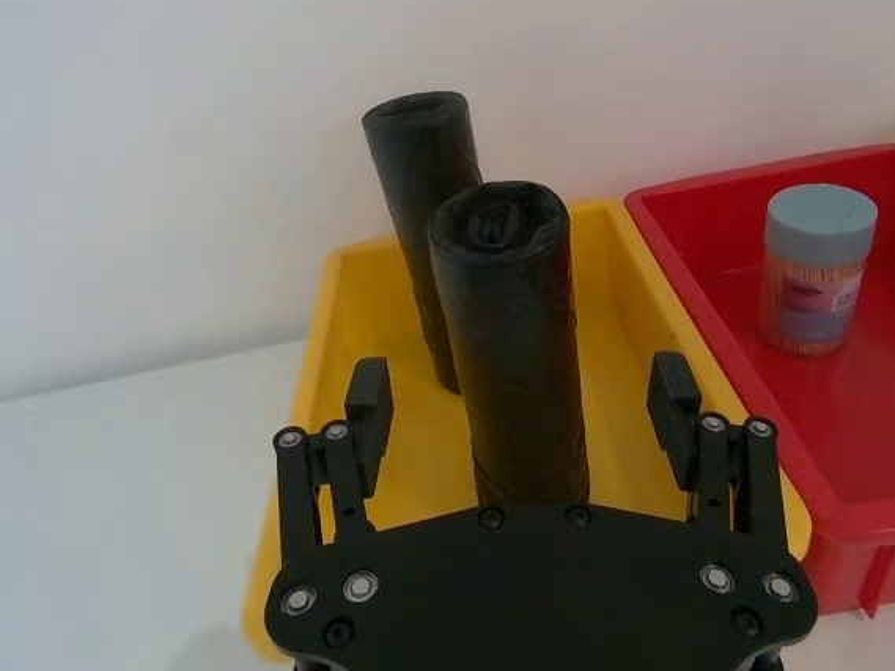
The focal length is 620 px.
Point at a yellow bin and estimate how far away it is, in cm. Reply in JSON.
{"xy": [631, 316], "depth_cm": 35.8}
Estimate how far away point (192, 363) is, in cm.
45.0
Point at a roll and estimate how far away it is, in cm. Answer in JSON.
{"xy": [500, 234], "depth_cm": 18.1}
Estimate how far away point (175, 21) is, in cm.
33.1
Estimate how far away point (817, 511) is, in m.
0.203
